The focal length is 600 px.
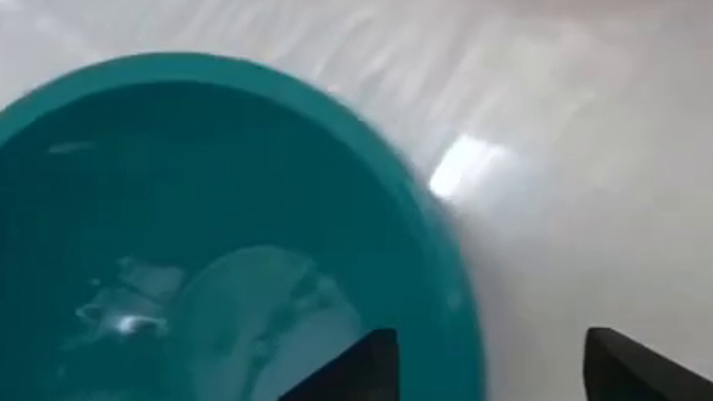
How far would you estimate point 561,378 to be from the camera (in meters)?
0.16

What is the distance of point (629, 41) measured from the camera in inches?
7.00

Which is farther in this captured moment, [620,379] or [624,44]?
[624,44]

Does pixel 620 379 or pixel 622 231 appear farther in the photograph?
pixel 622 231

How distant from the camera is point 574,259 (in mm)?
168

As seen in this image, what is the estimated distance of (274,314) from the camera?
171mm

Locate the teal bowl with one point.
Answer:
(156, 286)

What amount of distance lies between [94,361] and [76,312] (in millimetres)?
15

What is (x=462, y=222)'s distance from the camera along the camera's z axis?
0.582 feet

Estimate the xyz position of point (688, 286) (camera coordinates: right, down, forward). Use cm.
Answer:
(9.6, 2.5, 15.9)

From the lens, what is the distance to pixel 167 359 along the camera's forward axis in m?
0.17

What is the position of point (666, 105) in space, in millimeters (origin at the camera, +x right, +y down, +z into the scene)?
(94, -29, 172)

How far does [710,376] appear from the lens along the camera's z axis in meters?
0.15

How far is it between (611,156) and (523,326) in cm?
5.8

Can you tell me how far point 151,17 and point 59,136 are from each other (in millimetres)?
83

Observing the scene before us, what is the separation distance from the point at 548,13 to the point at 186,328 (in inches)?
5.68

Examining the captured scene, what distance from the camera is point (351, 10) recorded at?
0.20 m
